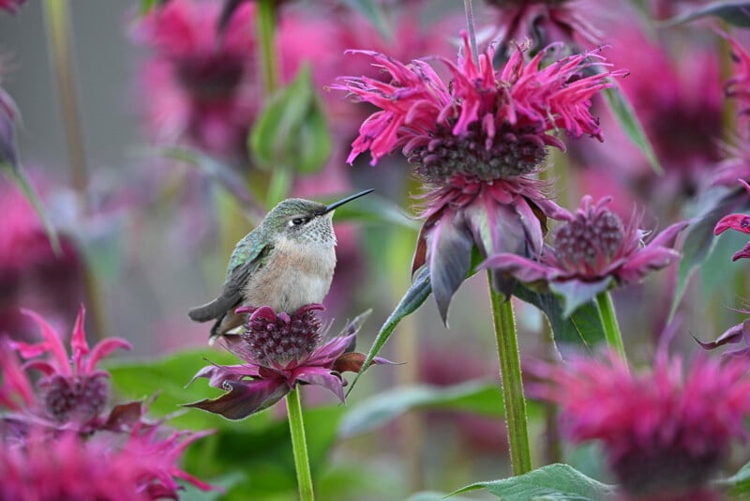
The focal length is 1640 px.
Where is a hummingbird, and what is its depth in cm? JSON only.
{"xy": [277, 263], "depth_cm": 52.8}
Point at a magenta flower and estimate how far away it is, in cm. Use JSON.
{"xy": [477, 147], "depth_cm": 45.5}
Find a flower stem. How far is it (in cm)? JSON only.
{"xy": [510, 382], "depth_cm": 45.9}
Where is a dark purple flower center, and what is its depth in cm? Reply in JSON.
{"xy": [478, 154], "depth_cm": 45.6}
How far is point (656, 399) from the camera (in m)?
0.403
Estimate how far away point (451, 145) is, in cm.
45.7
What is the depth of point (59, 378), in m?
0.511
